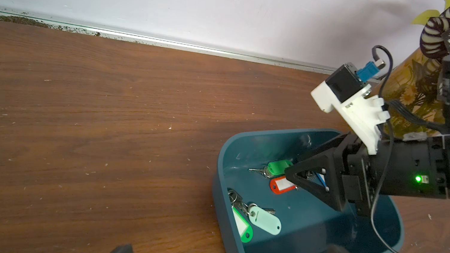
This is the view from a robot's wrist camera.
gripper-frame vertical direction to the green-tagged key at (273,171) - Down.
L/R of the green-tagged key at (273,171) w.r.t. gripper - Right.
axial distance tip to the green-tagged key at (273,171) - 190 mm.
